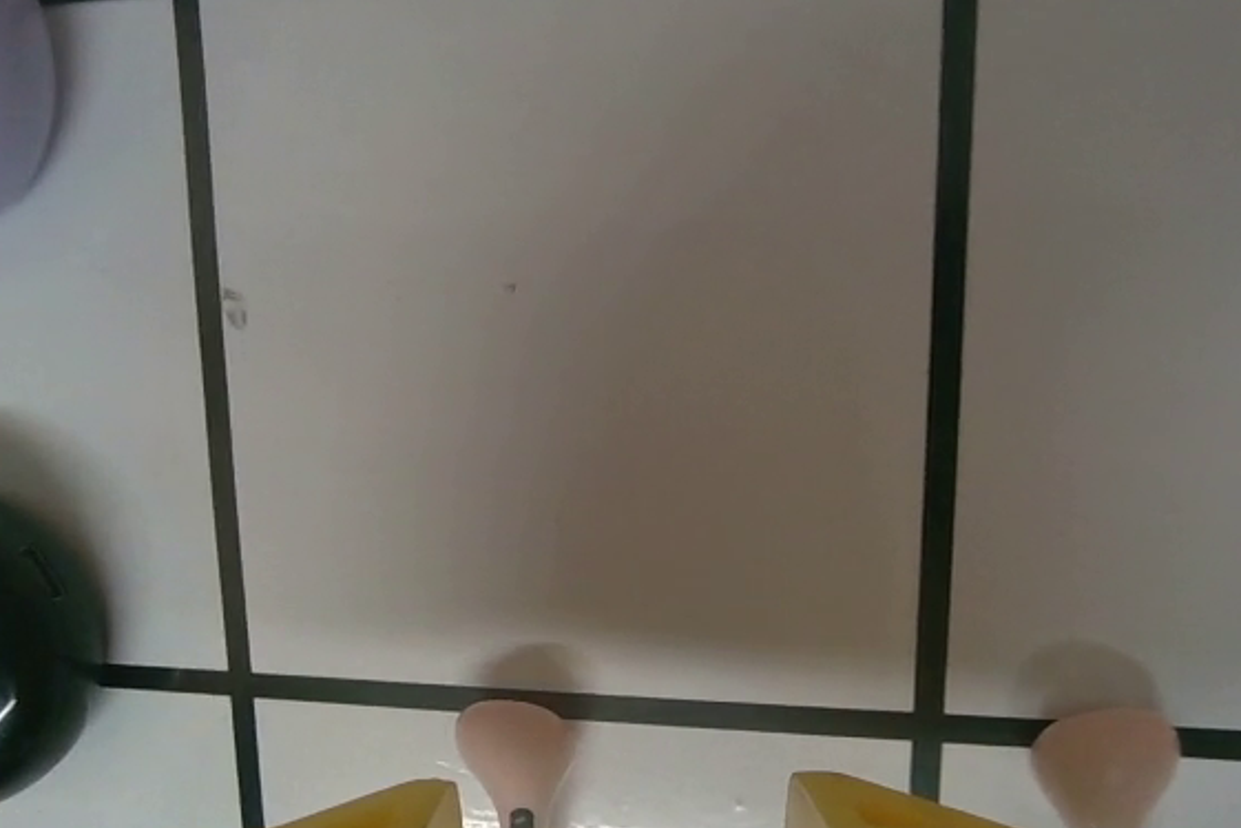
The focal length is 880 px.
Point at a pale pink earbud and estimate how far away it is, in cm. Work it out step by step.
Position in the image: (1102, 764)
Endpoints: (1066, 822), (1134, 709)
Apparent span = sqrt((1134 - 1066)^2 + (822 - 709)^2) = 132 px
True span ≈ 1.6 cm
Distance = focal length * true span / apparent span = 880 * 1.6 / 132 = 10.7 cm
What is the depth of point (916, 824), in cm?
7.7
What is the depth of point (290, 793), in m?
0.134
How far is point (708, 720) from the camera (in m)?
0.120
